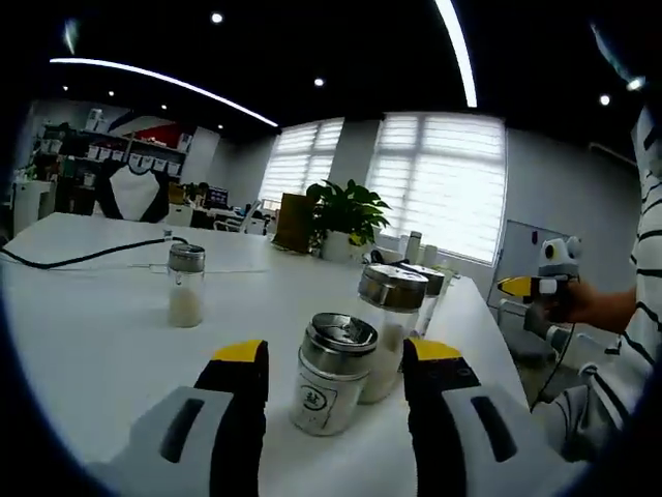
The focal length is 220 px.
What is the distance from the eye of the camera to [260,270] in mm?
508

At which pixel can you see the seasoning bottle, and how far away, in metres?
[329, 371], 0.096 metres

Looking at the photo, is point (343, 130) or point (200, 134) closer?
point (343, 130)

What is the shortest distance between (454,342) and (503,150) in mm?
2543

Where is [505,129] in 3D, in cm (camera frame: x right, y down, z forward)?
(198.0, -137.2, 172.4)

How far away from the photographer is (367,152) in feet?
8.95

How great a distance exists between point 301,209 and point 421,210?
5.837 feet

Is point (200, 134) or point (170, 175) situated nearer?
point (170, 175)

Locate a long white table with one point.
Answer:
[93, 321]

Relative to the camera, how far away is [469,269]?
192.6cm

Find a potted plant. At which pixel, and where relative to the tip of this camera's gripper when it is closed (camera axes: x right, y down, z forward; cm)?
(343,212), offset (2.8, -19.0, 78.6)

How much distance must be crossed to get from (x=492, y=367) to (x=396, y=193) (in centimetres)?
245.9

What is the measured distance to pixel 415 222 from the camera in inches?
92.50

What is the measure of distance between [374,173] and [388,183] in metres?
0.26

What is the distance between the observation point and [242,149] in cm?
469.9

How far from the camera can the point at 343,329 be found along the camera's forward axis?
0.381 feet

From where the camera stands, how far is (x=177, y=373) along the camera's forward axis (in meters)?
0.12

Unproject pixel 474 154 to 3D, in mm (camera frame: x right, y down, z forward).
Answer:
(1552, -1038, 1969)

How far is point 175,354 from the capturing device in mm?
141

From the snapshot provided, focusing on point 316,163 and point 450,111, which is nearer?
point 450,111
